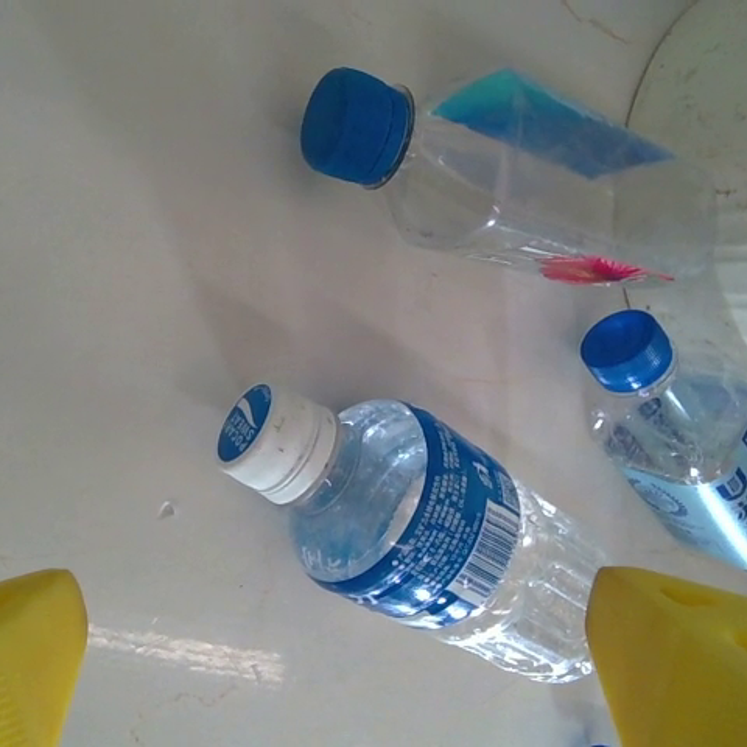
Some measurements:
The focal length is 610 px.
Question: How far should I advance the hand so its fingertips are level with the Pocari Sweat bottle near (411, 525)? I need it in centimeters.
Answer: The Pocari Sweat bottle near (411, 525) is 6.3 cm ahead.

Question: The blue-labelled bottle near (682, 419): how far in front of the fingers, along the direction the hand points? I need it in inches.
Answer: Roughly 5.9 in.

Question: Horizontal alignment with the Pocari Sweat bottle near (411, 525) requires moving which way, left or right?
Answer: right

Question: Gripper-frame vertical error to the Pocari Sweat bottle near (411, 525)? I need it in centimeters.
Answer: For the arm to point straight at the Pocari Sweat bottle near (411, 525), its up/down shift in the gripper frame is 3.7 cm down.

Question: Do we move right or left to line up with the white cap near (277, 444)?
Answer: Left.

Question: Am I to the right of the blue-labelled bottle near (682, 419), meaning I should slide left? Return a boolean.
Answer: false

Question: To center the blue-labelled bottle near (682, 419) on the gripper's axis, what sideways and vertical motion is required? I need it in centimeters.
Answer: The sideways and vertical offset from the gripper's axis to the blue-labelled bottle near (682, 419) is 14.6 cm right and 5.5 cm down.

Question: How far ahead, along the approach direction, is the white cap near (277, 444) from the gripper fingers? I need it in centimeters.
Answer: Approximately 6.9 cm.

